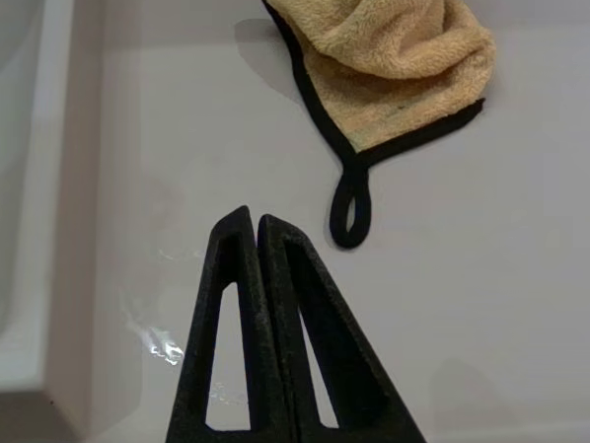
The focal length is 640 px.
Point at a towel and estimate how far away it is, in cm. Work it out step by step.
Pixel: (386, 30)
Endpoints: (299, 88), (490, 32)
Size in the image = √((490 - 299)² + (88 - 32)²) = 199 px
Real size ≈ 10.4 cm
Distance = focal length × real size / size in the image = 640 × 10.4 / 199 = 33.4 cm
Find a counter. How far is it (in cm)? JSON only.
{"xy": [566, 295], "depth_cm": 28.7}
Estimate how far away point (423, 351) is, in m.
0.275
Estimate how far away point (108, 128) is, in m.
0.344
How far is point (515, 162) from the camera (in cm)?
32.7
